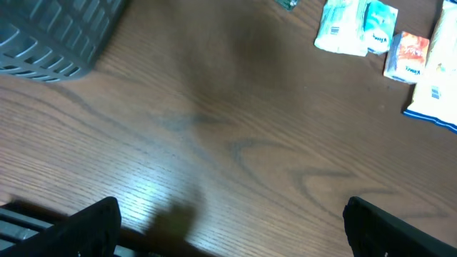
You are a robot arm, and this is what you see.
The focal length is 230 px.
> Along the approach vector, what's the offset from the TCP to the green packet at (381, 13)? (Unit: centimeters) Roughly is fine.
34
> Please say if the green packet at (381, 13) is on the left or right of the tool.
right
